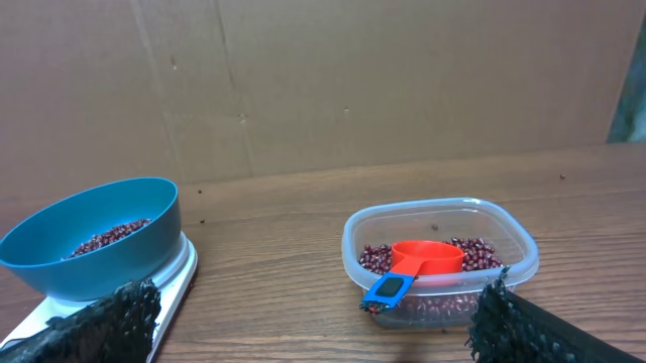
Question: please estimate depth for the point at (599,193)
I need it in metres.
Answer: about 0.450 metres

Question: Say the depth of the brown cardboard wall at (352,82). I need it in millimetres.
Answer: about 566 millimetres

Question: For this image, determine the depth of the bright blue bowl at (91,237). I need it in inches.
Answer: about 15.9 inches

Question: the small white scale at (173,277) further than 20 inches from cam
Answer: no

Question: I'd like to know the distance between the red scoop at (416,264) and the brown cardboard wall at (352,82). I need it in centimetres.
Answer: about 38.8 centimetres

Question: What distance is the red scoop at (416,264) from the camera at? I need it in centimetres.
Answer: about 25.9 centimetres

